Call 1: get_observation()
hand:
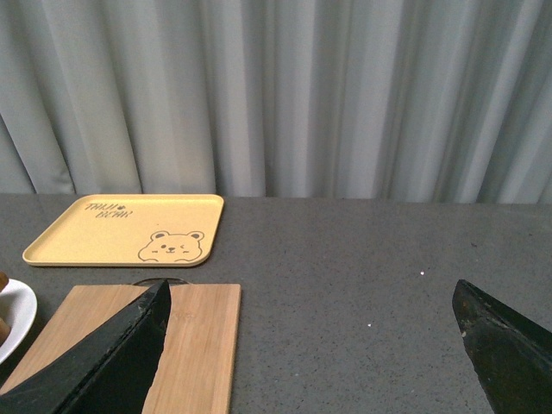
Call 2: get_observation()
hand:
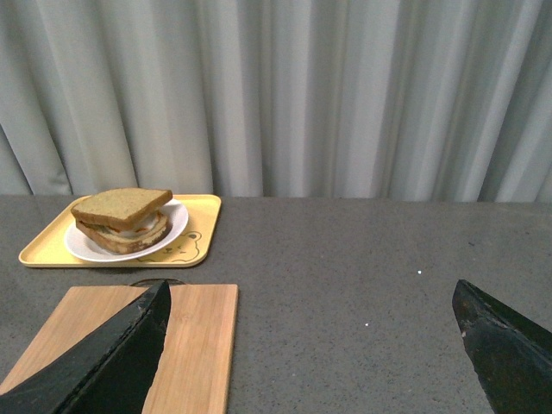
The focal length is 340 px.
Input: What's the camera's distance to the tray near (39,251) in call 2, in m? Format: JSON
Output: {"estimate_m": 0.584}
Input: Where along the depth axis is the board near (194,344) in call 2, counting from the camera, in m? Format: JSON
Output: {"estimate_m": 0.393}
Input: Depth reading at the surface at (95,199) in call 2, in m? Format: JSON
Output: {"estimate_m": 0.566}
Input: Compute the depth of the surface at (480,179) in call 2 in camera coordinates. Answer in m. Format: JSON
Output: {"estimate_m": 0.712}
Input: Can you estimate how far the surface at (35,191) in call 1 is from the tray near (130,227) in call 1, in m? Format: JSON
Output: {"estimate_m": 0.301}
